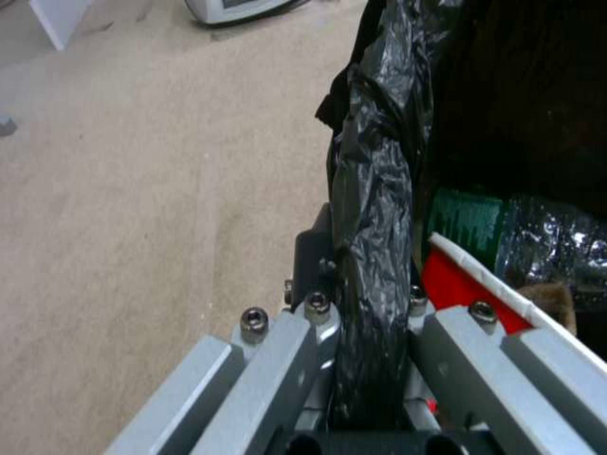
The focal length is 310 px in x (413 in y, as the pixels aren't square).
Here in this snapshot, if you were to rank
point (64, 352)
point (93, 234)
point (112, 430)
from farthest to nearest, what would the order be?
point (93, 234)
point (64, 352)
point (112, 430)

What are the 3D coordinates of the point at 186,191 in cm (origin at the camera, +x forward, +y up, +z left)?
(70.7, 6.5, 26.5)

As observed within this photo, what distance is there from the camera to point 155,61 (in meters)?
1.057

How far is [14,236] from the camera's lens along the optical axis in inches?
28.88

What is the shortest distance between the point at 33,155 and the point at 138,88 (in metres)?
0.326

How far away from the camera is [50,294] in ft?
2.058

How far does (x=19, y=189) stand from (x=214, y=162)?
1.816 ft

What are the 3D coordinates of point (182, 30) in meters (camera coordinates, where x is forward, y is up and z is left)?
(1.149, 0.559, 0.446)

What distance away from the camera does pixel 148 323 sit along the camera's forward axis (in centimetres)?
55.2

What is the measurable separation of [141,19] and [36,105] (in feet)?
1.545

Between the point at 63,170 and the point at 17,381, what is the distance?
1.502 ft

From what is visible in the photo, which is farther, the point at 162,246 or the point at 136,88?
the point at 136,88

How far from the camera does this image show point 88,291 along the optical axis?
61.2cm

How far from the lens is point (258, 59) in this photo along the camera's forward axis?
37.15 inches

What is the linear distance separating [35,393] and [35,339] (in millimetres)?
89

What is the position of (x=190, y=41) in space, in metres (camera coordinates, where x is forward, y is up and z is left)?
(1.089, 0.499, 0.396)

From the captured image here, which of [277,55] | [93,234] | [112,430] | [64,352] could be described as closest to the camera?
[112,430]

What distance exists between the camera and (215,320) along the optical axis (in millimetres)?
533

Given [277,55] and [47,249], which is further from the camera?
[277,55]

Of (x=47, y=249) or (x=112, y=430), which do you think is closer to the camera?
(x=112, y=430)

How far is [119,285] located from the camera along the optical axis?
0.606 m

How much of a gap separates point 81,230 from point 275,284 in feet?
1.597

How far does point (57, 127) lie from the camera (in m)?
0.950
